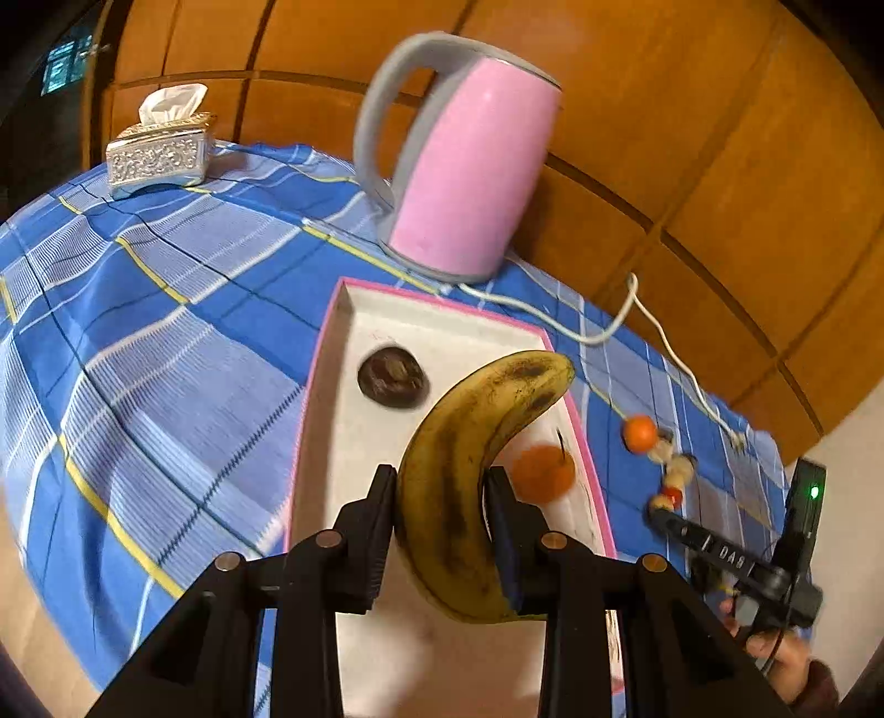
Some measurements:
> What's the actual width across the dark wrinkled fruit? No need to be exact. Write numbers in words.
forty-four millimetres
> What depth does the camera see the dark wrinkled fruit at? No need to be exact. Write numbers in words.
two hundred ten millimetres
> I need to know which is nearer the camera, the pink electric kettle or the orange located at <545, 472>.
the orange
